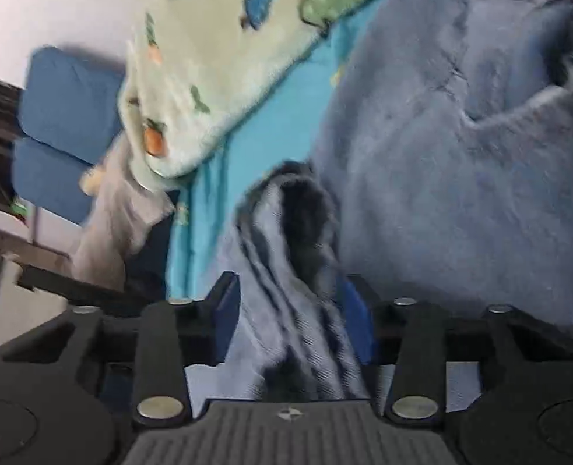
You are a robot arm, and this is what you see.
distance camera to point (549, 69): 9.5 cm
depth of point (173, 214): 101.0 cm
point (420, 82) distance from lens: 18.6 cm
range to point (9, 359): 6.4 cm
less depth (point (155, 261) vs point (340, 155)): Point (340, 155)
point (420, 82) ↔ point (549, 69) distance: 9.4 cm
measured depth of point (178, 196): 95.7 cm
